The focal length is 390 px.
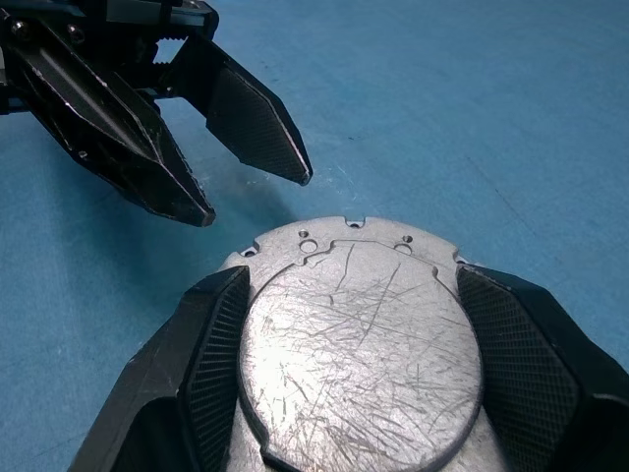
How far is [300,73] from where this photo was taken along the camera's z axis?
0.841 ft

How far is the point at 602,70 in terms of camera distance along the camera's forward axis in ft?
0.858

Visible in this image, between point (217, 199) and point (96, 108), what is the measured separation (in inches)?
3.47

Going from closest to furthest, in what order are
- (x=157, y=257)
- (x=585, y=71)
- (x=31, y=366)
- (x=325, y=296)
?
(x=325, y=296) → (x=31, y=366) → (x=157, y=257) → (x=585, y=71)

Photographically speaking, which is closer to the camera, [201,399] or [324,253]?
[201,399]

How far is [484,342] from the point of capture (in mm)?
86

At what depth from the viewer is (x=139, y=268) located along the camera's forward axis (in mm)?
159

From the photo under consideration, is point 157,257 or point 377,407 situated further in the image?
point 157,257

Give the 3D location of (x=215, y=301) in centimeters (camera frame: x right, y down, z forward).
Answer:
(-2.0, 1.3, 8.1)

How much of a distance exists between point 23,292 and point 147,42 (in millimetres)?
107

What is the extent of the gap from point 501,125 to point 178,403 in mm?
226

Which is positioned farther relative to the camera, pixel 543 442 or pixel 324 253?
pixel 324 253

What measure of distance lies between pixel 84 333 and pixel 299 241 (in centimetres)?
9.0

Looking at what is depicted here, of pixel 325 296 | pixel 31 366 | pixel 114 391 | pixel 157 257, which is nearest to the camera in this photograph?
pixel 114 391

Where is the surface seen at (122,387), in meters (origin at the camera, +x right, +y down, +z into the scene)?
(-0.030, 0.024, 0.062)

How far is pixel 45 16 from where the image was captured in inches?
3.83

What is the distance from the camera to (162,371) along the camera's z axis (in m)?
0.064

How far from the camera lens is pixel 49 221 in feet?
0.572

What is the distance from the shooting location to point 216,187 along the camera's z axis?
19.0 centimetres

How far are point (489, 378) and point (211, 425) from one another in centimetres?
5.8

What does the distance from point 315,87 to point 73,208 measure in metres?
0.155

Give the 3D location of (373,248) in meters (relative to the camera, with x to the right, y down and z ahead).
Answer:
(0.018, 0.003, 0.109)

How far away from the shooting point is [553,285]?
155mm
